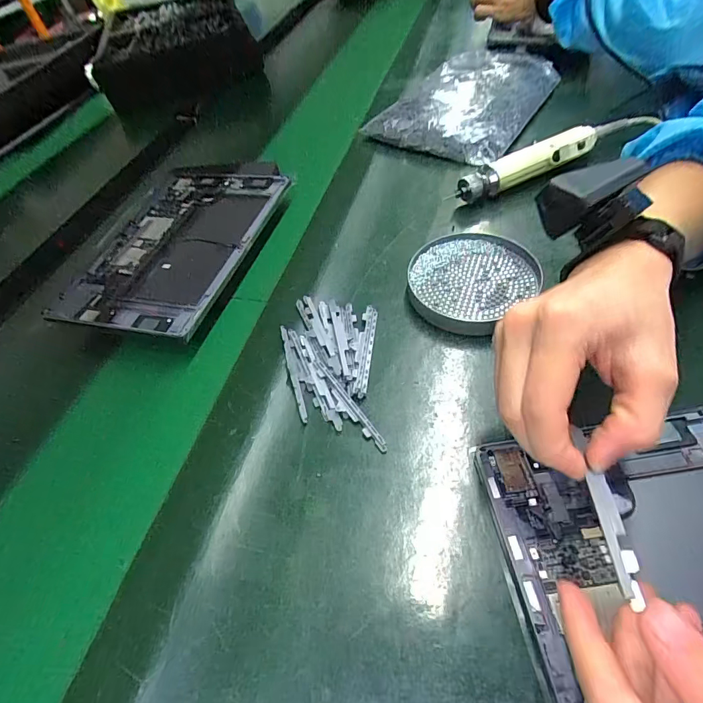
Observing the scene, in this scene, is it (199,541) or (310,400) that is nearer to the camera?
(199,541)

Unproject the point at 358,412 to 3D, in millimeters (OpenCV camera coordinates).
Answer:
(5, 46, 315)

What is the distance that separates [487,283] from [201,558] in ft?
1.021

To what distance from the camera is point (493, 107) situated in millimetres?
537

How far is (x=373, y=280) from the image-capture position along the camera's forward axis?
408mm

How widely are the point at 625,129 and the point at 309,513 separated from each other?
553mm

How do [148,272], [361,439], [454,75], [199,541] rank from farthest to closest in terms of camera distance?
[454,75] → [148,272] → [361,439] → [199,541]

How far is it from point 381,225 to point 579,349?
30.2cm

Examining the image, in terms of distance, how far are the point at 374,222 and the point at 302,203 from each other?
0.089 meters

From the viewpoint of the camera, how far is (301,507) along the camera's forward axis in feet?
0.926

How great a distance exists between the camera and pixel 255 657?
232mm

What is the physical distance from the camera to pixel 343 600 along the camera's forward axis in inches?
9.70

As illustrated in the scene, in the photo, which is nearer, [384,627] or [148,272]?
[384,627]

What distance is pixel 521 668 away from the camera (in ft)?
0.709

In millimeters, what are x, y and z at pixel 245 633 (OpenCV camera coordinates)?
(-60, 161, 240)

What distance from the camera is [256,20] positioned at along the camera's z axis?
5.971ft

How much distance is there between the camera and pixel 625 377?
0.204 m

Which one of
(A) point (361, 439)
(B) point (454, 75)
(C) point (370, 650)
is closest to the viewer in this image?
(C) point (370, 650)

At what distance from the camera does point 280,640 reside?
23.7 cm

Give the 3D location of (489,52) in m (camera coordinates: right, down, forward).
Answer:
(0.208, -0.451, 0.633)

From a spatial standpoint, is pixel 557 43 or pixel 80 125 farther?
pixel 80 125

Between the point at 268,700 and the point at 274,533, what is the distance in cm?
8.4

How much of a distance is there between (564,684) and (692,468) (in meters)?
0.157
